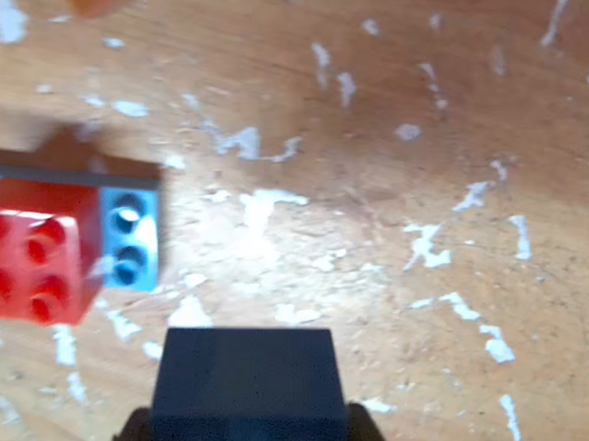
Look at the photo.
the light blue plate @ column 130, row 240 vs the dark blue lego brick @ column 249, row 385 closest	The dark blue lego brick.
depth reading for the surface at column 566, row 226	6.1 in.
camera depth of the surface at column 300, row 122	5.6 in.
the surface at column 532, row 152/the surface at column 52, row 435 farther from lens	The surface at column 52, row 435.
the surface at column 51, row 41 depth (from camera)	5.2 in.
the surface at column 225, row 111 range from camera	5.6 in.
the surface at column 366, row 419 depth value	3.7 in.
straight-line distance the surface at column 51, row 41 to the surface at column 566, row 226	6.3 in.
